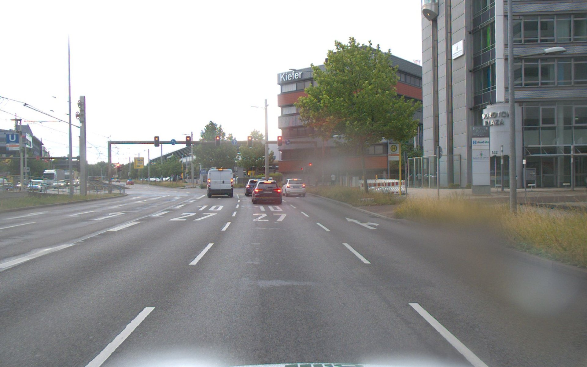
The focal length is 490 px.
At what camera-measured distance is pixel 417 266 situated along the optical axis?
8881 millimetres

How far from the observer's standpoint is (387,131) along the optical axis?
30.6 metres

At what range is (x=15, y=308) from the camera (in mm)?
5912

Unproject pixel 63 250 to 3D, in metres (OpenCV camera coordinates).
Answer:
(-4.99, 1.41, 10.49)

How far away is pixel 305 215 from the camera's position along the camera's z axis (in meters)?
21.8

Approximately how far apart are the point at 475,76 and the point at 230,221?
119ft

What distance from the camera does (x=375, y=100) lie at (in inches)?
1136

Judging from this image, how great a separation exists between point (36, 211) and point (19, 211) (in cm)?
70

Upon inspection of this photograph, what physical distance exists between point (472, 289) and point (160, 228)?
10.7m

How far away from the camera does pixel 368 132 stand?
29.8 m

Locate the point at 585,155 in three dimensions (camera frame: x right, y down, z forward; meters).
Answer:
(24.05, -2.00, 41.32)

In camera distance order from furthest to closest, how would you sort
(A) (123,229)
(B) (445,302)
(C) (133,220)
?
(C) (133,220), (A) (123,229), (B) (445,302)

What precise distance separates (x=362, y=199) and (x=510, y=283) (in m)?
21.7

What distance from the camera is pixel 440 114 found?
50.2 metres

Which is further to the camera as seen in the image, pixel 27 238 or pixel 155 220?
pixel 155 220

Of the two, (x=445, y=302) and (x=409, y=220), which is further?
(x=409, y=220)

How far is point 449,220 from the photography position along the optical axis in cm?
1515

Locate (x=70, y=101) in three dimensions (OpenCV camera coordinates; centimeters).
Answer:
(-1482, -488, 3213)

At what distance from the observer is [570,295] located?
675 centimetres

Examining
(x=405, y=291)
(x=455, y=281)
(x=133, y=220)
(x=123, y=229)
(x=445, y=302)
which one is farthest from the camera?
(x=133, y=220)

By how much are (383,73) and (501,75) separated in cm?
1510

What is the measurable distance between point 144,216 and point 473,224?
1276cm

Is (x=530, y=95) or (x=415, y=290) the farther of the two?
(x=530, y=95)
